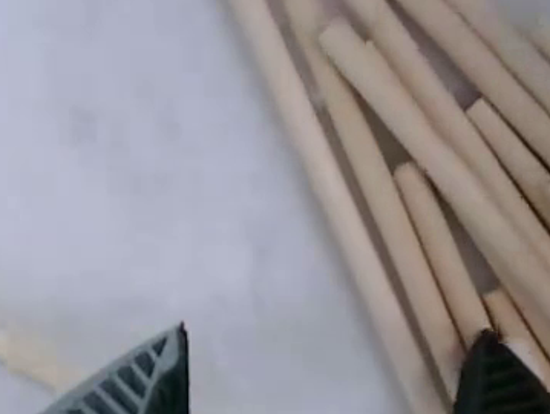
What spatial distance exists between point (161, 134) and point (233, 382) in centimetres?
5.2

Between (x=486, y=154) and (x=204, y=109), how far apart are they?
0.171ft

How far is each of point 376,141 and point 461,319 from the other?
37 millimetres

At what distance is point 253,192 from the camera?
0.437 feet

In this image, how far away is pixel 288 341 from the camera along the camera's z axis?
137 mm

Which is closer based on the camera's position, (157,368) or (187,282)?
(157,368)

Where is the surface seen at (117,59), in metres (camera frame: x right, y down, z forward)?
(-0.030, -0.028, 0.130)

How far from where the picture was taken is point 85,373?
0.455ft

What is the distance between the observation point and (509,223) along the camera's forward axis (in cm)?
12.7

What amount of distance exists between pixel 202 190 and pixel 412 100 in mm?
42

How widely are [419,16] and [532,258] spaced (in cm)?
4.8

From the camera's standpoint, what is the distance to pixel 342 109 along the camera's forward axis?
5.10 inches

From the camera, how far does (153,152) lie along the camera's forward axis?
0.133 m

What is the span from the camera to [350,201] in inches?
5.21

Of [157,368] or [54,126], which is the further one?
[54,126]

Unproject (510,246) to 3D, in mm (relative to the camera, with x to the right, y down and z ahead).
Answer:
(42, 7, 126)

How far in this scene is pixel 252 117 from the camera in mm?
131

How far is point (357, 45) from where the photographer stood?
12.6cm

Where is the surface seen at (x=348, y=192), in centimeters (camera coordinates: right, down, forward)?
(1.4, -0.3, 13.2)
